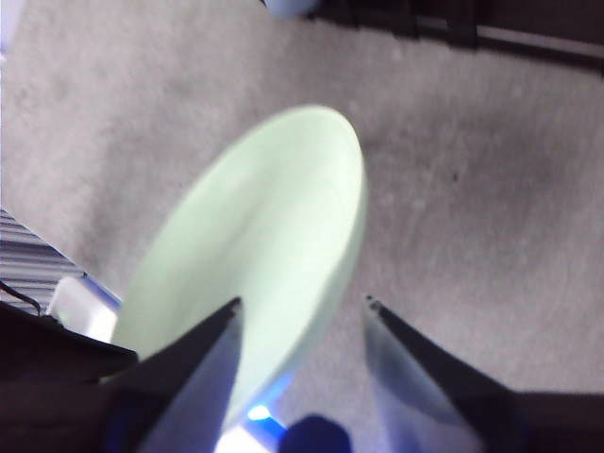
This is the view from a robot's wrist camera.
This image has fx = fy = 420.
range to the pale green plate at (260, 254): 301 mm
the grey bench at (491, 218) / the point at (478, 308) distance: 68 mm
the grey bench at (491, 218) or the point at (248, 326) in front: The point at (248, 326)
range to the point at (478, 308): 316 mm
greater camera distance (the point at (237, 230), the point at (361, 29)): The point at (361, 29)
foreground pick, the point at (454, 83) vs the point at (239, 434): The point at (454, 83)
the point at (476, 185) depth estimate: 328 mm
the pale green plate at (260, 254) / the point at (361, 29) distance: 236 mm
